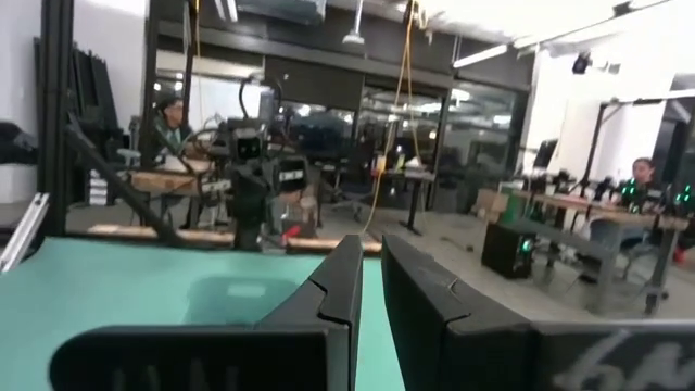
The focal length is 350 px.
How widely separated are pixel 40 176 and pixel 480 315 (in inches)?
31.96

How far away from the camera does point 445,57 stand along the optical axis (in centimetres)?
459.1

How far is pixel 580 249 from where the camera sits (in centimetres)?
288.6

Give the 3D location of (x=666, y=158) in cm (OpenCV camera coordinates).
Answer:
(300.6, -32.0, 328.1)

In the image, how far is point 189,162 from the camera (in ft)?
6.428

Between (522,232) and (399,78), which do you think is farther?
(399,78)

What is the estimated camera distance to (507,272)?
3.171 m

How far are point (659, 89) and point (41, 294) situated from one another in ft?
14.976

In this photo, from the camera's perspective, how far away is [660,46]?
336.2 cm

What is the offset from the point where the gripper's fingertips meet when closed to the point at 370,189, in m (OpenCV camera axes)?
(0.272, -0.050, 3.900)

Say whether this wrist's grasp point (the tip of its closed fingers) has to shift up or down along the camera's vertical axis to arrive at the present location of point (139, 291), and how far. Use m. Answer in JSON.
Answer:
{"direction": "down", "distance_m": 0.130}

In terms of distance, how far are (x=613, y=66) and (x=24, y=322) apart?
15.909 feet

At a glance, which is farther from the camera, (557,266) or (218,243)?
(557,266)

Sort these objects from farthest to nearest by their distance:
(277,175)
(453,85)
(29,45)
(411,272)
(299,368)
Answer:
(453,85) → (29,45) → (277,175) → (411,272) → (299,368)

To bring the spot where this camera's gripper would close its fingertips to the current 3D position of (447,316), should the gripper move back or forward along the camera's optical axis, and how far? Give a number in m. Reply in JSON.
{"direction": "back", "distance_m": 0.047}

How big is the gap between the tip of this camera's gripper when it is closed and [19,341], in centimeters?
48.3

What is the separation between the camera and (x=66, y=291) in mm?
499

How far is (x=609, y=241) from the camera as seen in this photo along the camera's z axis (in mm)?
2738

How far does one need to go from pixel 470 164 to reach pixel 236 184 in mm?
5042

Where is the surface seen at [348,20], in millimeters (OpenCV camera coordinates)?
(26, -2025, 4145)

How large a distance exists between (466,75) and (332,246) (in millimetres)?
4645

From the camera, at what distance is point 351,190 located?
4.102m

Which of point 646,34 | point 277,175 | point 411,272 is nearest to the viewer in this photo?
point 411,272

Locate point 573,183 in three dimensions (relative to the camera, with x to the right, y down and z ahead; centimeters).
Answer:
(211.9, -8.6, 325.9)

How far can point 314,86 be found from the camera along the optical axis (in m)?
4.225

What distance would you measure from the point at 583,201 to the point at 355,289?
3.503 m

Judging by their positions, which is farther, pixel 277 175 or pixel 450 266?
pixel 450 266
